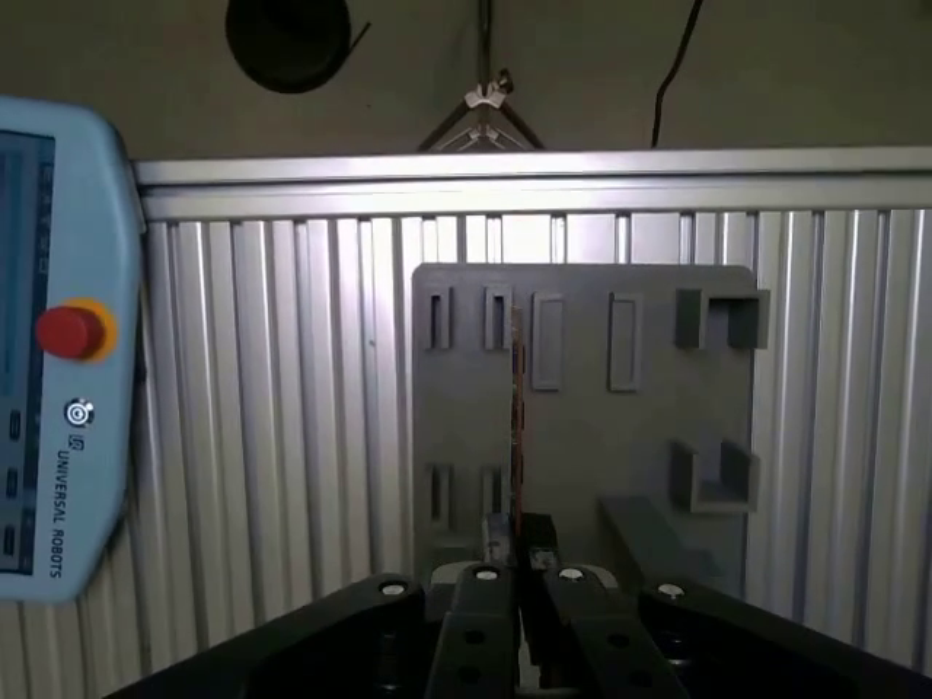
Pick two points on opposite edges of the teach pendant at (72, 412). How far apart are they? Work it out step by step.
Physical size ≈ 28.7 cm
Edge pixels: (72, 107), (72, 597)
Size in pixels = 597 - 107 = 490 px
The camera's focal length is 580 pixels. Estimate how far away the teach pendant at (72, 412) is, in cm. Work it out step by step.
Depth = focal length × physical size / size in pixels = 580 × 28.7 / 490 = 34.0 cm
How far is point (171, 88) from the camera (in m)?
1.156
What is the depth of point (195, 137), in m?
1.165
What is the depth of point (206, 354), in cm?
36.0
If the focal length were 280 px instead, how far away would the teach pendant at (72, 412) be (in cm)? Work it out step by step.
Depth = focal length × physical size / size in pixels = 280 × 28.7 / 490 = 16.4 cm
